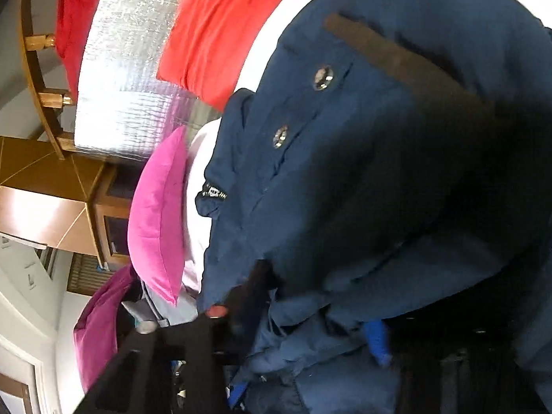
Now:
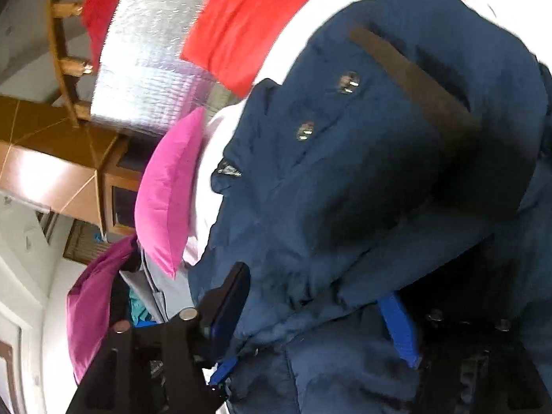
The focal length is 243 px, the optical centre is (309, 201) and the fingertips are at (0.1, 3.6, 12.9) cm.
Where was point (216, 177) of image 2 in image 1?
[200, 200]
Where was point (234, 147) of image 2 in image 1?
[214, 168]
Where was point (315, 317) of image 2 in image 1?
[311, 348]
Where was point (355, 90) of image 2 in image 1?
[331, 85]
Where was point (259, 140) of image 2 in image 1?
[239, 155]
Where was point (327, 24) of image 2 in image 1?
[297, 19]
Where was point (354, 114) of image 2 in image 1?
[331, 111]
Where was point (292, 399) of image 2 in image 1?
out of view
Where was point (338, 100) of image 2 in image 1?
[313, 98]
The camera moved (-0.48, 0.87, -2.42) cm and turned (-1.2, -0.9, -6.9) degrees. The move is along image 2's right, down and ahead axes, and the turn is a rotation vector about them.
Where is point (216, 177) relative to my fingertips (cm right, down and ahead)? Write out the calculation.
Match in image 1: (200, 200)
Lens distortion: too large to triangulate
Estimated depth ≈ 30.7 cm
Right of the camera ≈ -12.5 cm
Down from the camera ≈ -3.3 cm
From the fingertips = (right, down, depth) - fingertips = (-12.5, -3.3, 30.7) - (0.1, 3.6, 12.9) = (-12.6, -6.9, 17.8) cm
Between the fingers? no
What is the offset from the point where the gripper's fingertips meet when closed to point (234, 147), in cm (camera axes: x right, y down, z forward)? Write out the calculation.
Match in image 1: (214, 168)
Lens distortion: small
With the camera's turn undone = (214, 168) rotated by (1.2, 0.9, 6.9) degrees = (223, 152)
Disparity in x = 223 - 234 = -11 px
Pixels from centre = 223 - 309 = -86 px
Depth = (focal length * move right - pixels from centre * move ahead) / disparity = (243 * (-0.48) - (-86) * (-2.42)) / (-11) = (-116.64 - 208.12) / (-11) = -324.76 / (-11) = 29.5 cm
Right of the camera ≈ -9.5 cm
Down from the camera ≈ -6.9 cm
From the fingertips = (right, down, depth) - fingertips = (-9.5, -6.9, 29.5) - (0.1, 3.6, 12.9) = (-9.6, -10.5, 16.6) cm
Between the fingers? no
